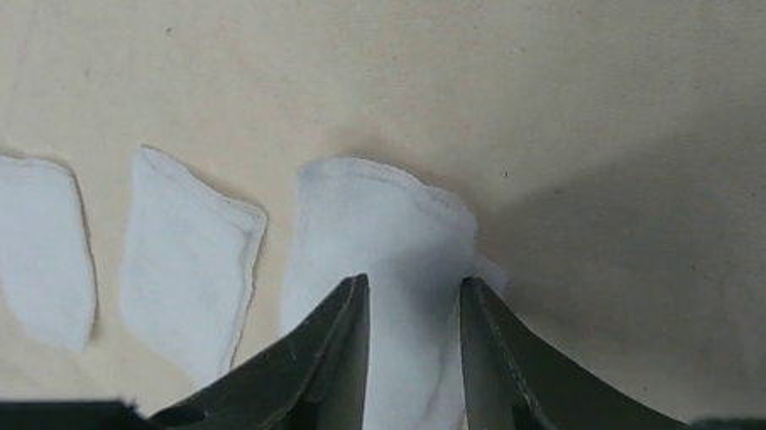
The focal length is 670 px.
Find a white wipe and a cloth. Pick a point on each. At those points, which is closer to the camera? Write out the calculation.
White wipe: at (24, 195), depth ~ 22.6 cm
Cloth: at (193, 237), depth ~ 19.2 cm
Depths: 19.2 < 22.6
Closer to the camera: cloth
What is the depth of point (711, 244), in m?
0.121
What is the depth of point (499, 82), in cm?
13.3
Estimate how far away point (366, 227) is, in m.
0.159
